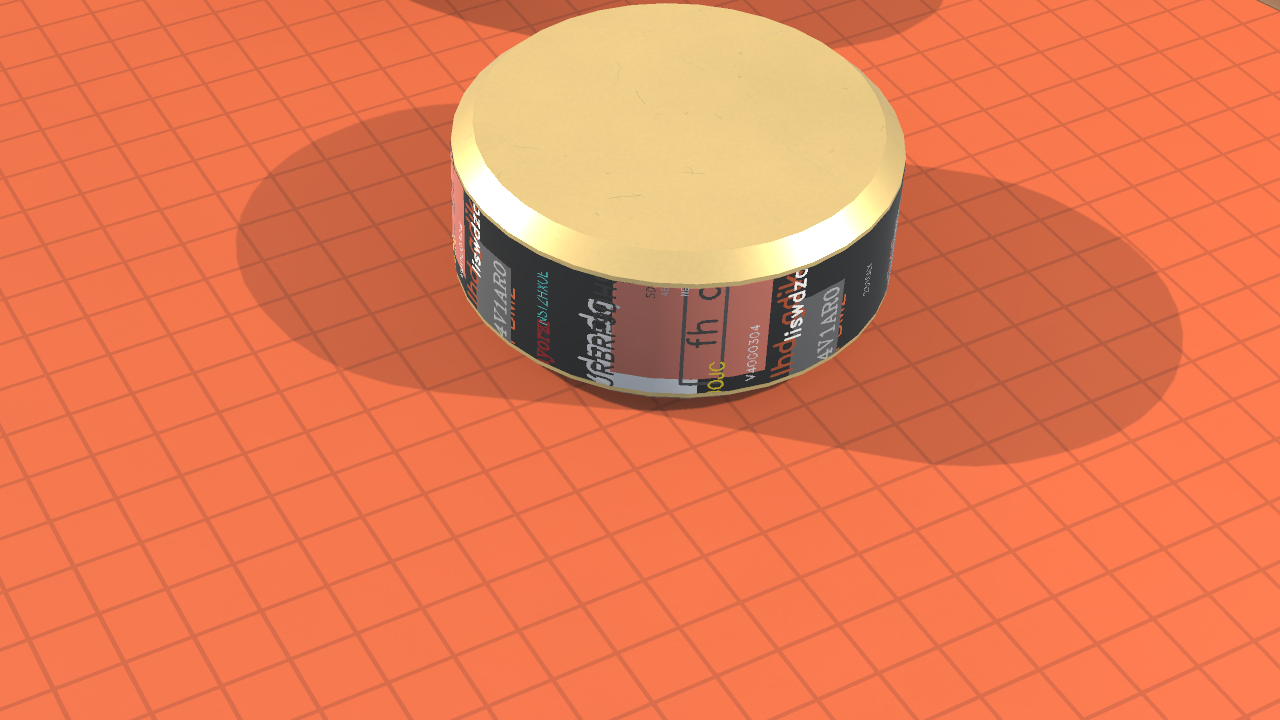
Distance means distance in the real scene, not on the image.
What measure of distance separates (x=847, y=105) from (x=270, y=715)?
0.520 feet

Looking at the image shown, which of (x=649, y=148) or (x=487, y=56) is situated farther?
(x=487, y=56)

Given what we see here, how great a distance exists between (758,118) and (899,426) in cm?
6.3

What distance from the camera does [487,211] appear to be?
425mm

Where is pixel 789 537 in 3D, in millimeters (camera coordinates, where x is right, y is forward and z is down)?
(26, 411, 31)

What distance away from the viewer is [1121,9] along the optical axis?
53.6 centimetres

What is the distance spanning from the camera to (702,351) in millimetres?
423

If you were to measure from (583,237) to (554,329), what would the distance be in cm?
2.1

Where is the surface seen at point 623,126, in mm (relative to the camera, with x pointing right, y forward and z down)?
(-3, 439, -43)

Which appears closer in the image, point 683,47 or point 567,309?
point 567,309

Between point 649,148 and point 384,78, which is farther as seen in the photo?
point 384,78

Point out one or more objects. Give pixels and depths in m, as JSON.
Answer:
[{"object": "can", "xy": [675, 199], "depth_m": 0.423}]

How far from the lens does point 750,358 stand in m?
0.427

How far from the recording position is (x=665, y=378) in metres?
0.427

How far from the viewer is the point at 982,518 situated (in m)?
0.416

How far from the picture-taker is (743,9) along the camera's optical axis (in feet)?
1.743

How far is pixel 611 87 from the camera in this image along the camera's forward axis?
448 millimetres

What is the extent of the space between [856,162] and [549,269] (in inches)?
2.39
